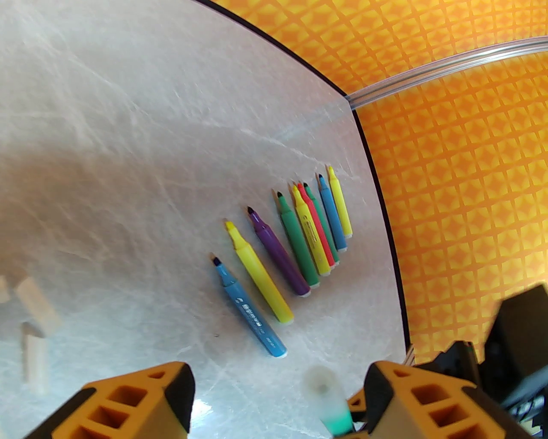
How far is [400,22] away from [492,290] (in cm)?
68.0

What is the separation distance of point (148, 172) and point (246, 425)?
9.57 inches

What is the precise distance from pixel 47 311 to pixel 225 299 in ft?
0.51

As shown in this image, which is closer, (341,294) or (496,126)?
(341,294)

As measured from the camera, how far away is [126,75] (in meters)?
0.21

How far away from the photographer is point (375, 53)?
1.834 feet

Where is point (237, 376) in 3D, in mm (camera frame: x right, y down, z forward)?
(-31, 131, 234)

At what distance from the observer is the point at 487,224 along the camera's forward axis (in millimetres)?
567

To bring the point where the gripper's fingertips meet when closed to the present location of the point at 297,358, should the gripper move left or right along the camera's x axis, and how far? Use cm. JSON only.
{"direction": "right", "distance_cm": 3.4}

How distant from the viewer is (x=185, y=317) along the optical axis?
0.21 metres

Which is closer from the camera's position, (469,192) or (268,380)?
(268,380)

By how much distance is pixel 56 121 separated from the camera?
0.499 feet

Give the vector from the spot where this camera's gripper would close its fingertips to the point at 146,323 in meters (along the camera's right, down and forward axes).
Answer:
(-0.085, 0.021, 0.093)

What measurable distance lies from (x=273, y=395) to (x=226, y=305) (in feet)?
0.37

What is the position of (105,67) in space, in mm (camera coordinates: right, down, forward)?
(-149, -145, 190)

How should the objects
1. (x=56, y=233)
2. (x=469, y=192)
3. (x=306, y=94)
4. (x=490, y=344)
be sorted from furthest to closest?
(x=469, y=192), (x=306, y=94), (x=56, y=233), (x=490, y=344)

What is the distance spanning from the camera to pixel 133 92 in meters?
0.21

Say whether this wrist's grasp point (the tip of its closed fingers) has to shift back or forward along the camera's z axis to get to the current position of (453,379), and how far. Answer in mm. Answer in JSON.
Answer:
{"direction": "back", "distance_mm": 26}

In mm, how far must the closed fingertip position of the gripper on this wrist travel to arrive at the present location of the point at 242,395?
177

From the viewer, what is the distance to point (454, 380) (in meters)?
0.07

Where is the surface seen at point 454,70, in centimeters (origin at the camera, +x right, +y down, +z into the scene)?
(50.4, -44.0, 56.7)

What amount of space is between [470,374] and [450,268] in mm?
608

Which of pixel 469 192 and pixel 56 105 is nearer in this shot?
pixel 56 105

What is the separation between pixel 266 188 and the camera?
1.084 ft

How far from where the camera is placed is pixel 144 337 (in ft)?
0.59

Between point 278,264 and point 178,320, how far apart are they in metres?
0.13

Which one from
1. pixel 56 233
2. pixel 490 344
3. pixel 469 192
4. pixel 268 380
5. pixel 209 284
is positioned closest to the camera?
pixel 490 344
